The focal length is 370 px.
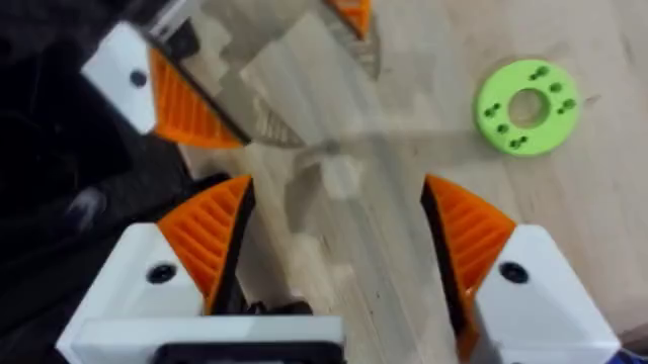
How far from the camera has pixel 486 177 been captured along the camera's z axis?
0.362 metres

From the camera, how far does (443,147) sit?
1.194 feet

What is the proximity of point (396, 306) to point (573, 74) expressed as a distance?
28.3 centimetres

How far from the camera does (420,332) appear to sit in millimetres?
388

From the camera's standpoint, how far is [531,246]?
12.7 centimetres

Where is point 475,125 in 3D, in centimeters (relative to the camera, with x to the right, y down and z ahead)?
(14.2, -4.9, 35.8)

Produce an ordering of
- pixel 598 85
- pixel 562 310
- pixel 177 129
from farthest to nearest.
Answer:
pixel 598 85, pixel 177 129, pixel 562 310

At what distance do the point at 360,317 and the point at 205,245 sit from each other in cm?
29.8

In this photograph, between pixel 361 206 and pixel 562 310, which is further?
pixel 361 206

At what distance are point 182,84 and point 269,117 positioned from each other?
164 mm

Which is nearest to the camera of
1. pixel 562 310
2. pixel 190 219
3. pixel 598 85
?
pixel 562 310

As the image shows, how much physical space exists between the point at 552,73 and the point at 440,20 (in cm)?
11.0

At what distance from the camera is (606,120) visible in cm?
34.3

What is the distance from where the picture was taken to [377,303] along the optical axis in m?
0.390

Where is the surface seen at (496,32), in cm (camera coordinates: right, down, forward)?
(15.8, -13.5, 34.7)

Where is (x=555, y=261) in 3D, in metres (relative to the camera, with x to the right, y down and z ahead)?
(0.074, 0.028, 0.120)

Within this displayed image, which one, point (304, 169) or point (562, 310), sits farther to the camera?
point (304, 169)

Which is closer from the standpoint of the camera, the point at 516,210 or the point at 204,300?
the point at 204,300

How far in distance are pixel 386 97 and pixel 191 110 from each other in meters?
0.203

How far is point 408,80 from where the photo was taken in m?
0.362

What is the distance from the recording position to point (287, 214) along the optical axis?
0.393 m

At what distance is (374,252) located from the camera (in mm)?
385

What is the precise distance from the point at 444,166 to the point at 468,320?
0.890ft
